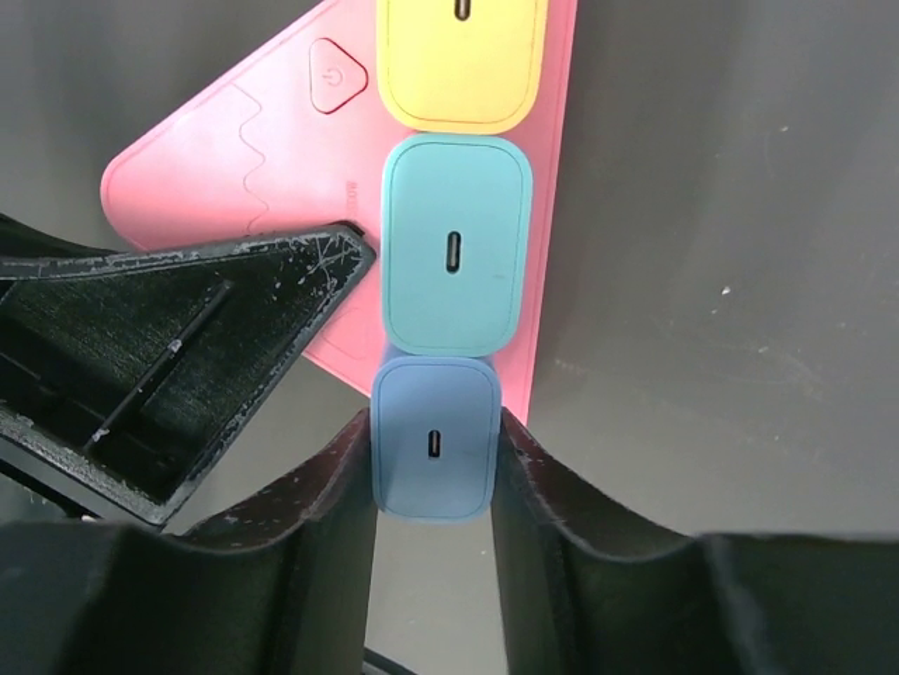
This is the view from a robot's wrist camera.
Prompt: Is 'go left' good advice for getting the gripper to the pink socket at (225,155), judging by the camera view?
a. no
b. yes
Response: b

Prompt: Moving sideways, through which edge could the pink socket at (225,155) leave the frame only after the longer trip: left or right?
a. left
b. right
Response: b

